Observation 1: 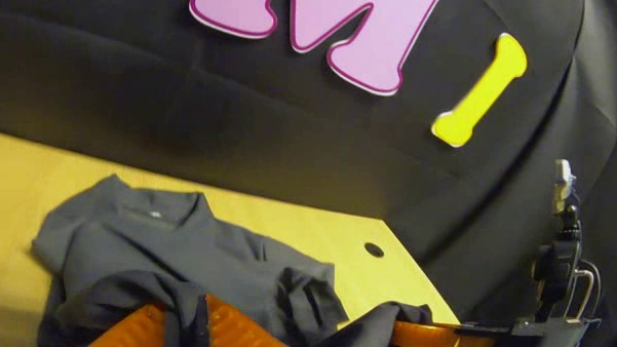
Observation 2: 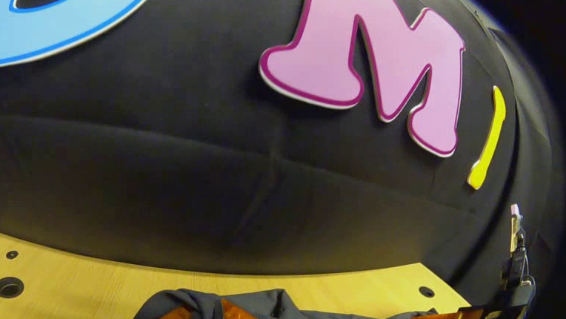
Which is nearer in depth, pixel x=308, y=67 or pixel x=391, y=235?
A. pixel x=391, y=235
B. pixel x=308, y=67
B
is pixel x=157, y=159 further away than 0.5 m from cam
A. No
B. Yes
A
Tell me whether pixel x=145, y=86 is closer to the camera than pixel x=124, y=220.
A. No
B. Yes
B
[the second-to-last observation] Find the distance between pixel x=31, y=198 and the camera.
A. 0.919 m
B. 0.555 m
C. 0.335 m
C
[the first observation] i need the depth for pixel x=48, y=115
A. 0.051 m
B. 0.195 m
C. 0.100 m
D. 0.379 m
D
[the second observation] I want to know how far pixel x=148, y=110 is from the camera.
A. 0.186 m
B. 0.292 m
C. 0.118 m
A
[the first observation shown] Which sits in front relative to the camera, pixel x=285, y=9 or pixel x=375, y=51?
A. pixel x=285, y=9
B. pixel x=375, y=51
A
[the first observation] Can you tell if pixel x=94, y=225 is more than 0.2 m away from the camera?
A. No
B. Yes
B
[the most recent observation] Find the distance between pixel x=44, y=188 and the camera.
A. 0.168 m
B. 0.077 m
A
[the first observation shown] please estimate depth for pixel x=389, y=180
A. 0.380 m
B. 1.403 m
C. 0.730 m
C
